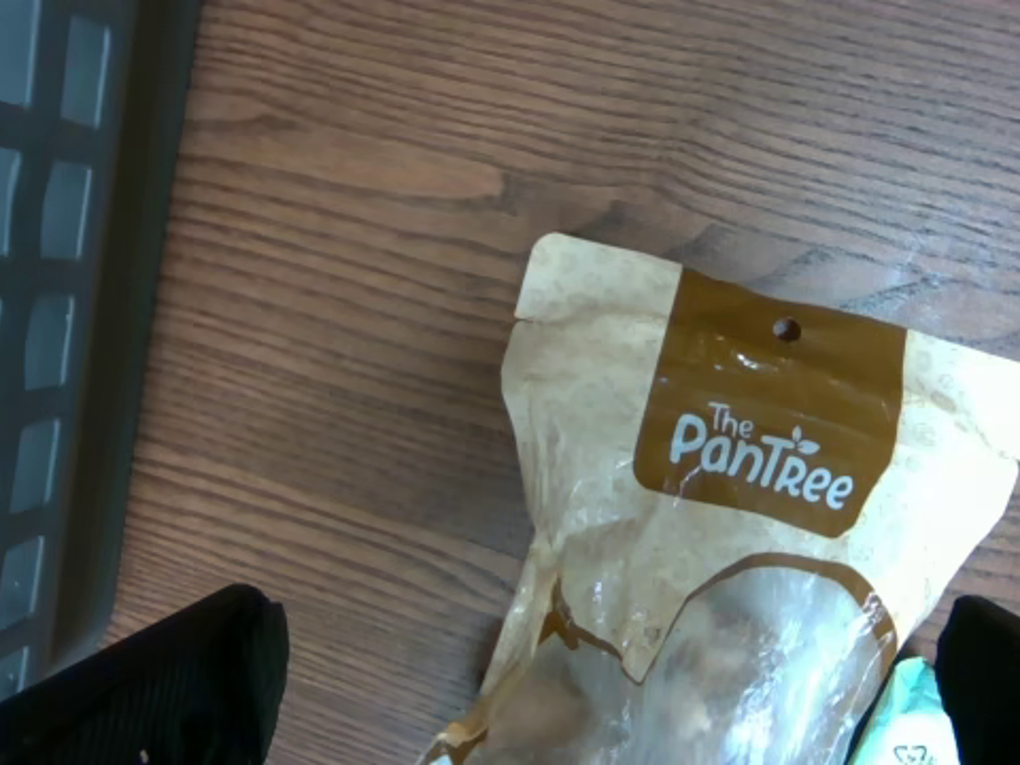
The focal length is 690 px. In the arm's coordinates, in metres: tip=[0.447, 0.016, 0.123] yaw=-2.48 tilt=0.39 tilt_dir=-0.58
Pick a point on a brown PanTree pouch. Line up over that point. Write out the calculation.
Brown PanTree pouch: pixel (774, 443)
Where the gripper would land: (645, 484)
Gap right in the image ~ 0.034 m
Gap up in the image ~ 0.011 m
Image right, in the arm's axes = (cos(yaw), sin(yaw)) = (cos(-2.48), sin(-2.48)) = (-0.789, -0.614)
Image up, in the arm's axes = (-sin(yaw), cos(yaw)) = (0.614, -0.789)
Move = gap right * image right + gap up * image up = 0.034 * (-0.789, -0.614) + 0.011 * (0.614, -0.789) = (-0.020, -0.030) m
Target = tip + move = (0.447, 0.016) + (-0.020, -0.030) = (0.427, -0.014) m
Length of the move = sqrt((-0.020)**2 + (-0.030)**2) = 0.036 m
Lined up already (within 0.02 m)? 0.036 >= 0.02, so no
